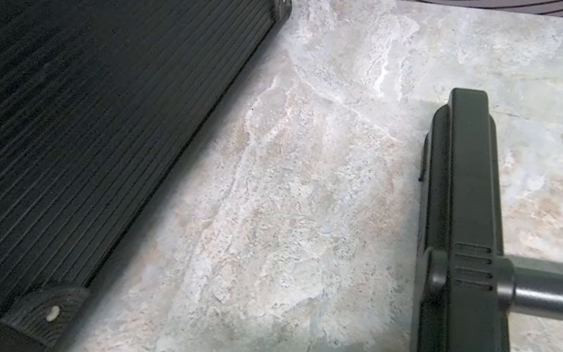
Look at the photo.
Query: how far away is the surface at (420, 307) from the surface at (479, 129)
Result: Approximately 98 mm.
Query: How far away from the viewer does the surface at (120, 78) sit?
Result: Approximately 183 mm.
Query: From where the camera stands, is the surface at (185, 129) or the surface at (360, 254) closer?
Result: The surface at (360, 254).
Query: Need depth of the surface at (420, 307) from the camera.
Result: Approximately 144 mm.
Query: What's the distance to the surface at (479, 129) from the camera position?
Result: Approximately 186 mm.
Query: What distance is the surface at (442, 326) from the camera at?
Result: Approximately 128 mm.
Query: please estimate depth for the surface at (368, 231)
Result: Approximately 201 mm.
